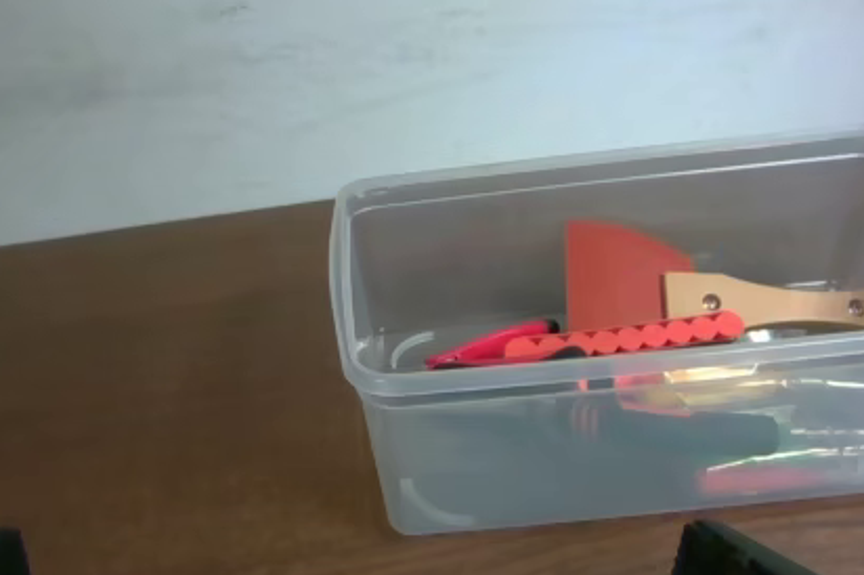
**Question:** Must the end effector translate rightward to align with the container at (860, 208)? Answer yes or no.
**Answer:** yes

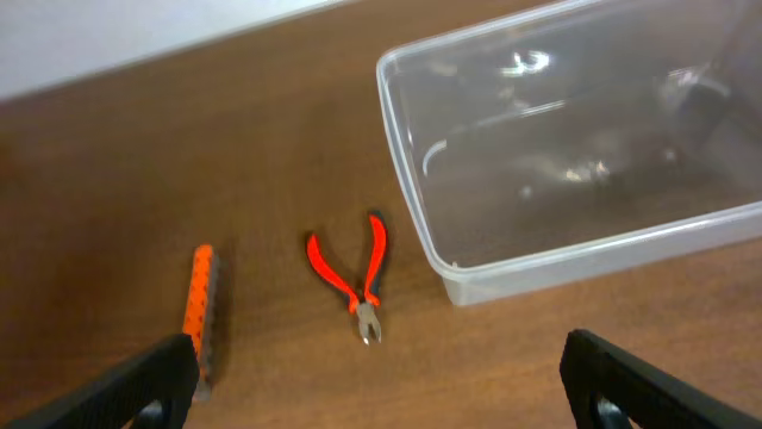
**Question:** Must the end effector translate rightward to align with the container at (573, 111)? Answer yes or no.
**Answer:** yes

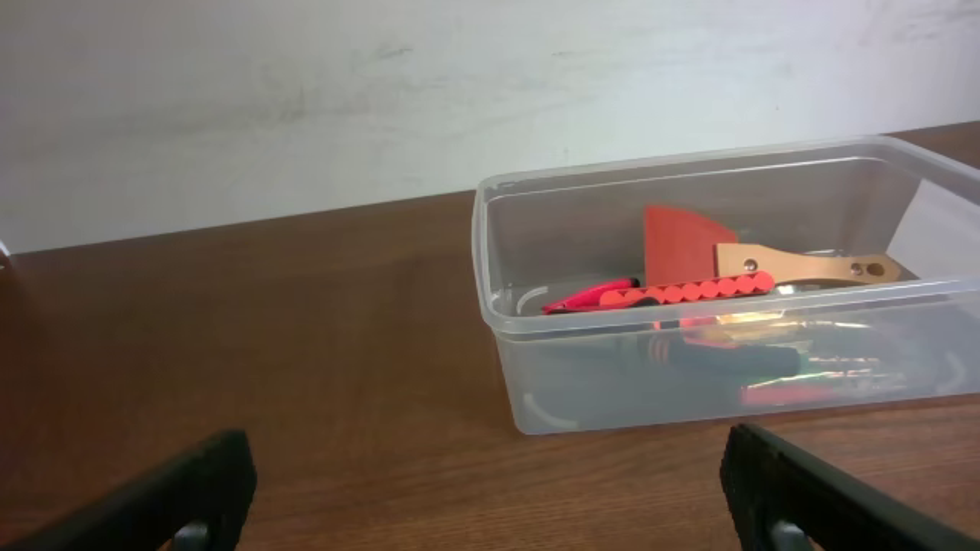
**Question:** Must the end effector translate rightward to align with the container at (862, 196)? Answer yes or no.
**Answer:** yes

